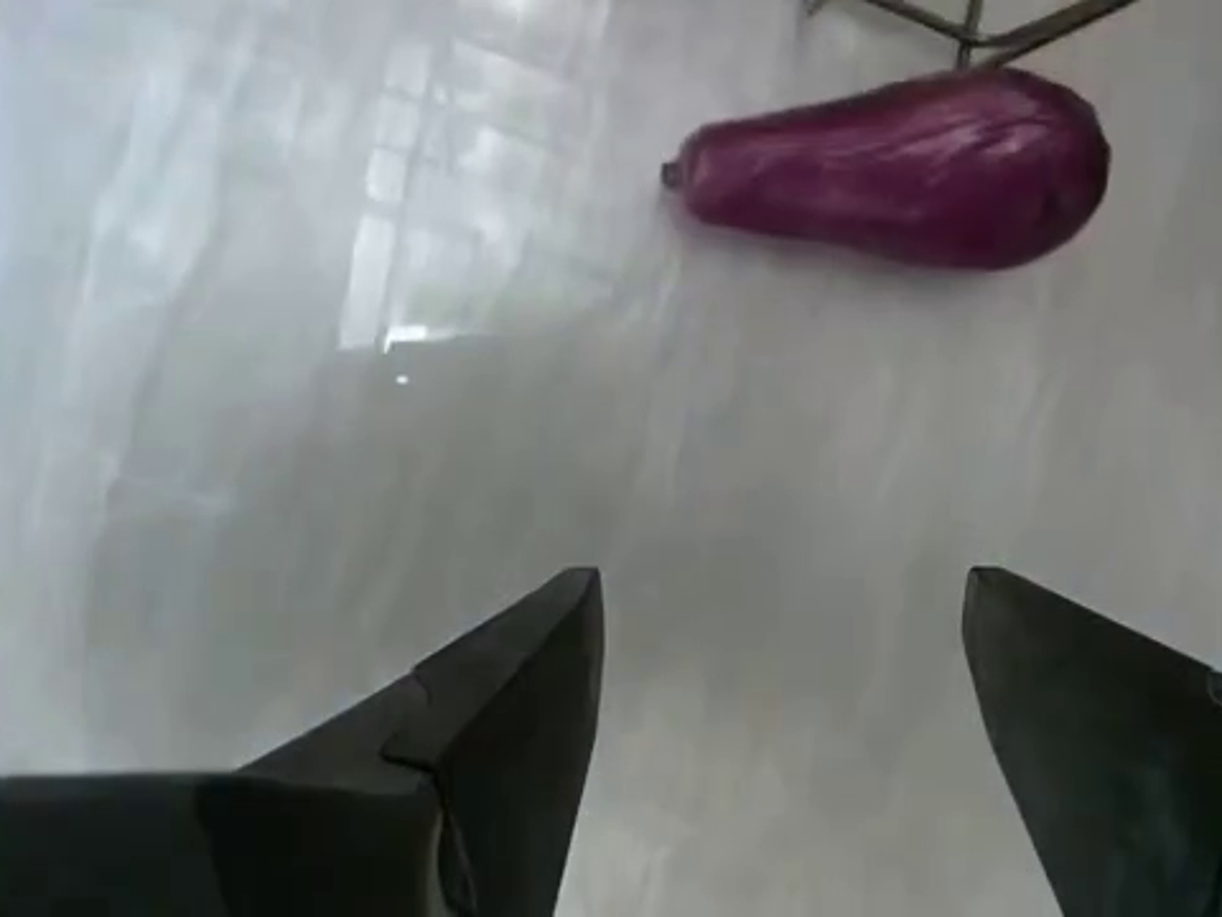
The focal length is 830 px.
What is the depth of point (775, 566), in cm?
11.8
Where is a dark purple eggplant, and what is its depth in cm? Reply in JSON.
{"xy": [940, 174], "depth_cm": 10.3}
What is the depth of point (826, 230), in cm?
10.9
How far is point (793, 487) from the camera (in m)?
0.119
